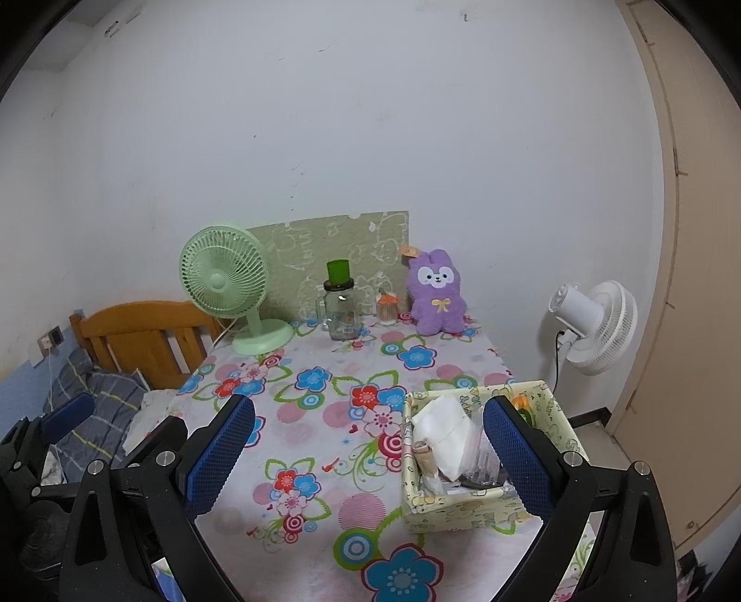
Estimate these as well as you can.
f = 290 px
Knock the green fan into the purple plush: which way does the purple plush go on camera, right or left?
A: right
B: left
A
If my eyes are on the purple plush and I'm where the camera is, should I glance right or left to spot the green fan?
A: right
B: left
B
